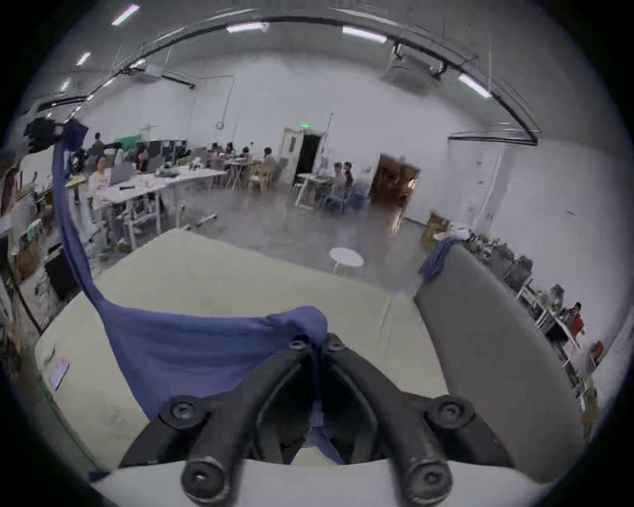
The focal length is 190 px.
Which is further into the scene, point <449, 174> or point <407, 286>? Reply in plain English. Point <449, 174> is the farther one.
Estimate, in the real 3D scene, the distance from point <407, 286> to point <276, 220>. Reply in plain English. They're about 2.44 metres apart.
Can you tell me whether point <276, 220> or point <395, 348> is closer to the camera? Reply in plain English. Point <395, 348>, it seems.
